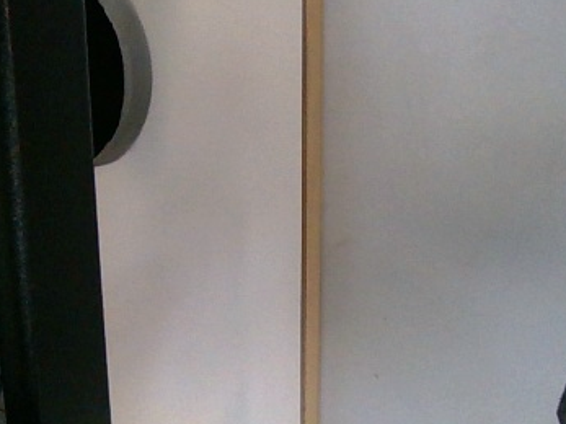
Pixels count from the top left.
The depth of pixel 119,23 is 5.5 inches.
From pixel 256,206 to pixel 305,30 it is 2.5 inches.
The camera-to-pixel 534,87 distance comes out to 8.0 inches.
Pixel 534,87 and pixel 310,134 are 2.7 inches apart.
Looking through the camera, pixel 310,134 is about 8.9 inches away.
